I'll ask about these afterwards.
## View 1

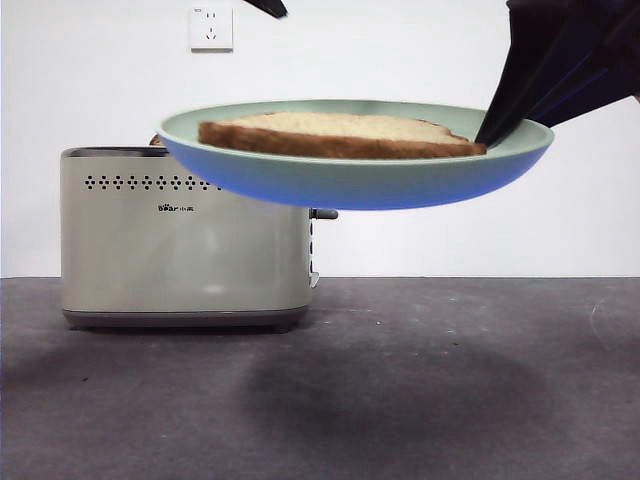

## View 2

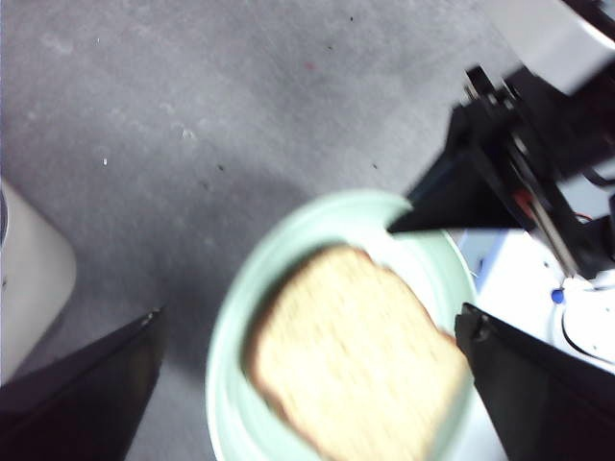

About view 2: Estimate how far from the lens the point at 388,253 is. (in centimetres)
27.6cm.

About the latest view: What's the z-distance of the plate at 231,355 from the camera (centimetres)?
21.1cm.

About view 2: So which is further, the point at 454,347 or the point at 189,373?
The point at 189,373.

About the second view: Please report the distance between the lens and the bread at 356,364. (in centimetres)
22.3cm.

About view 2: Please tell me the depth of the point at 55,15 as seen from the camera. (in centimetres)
41.2cm.

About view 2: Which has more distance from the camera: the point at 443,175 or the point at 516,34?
The point at 443,175.

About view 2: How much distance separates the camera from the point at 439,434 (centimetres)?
23.9cm.

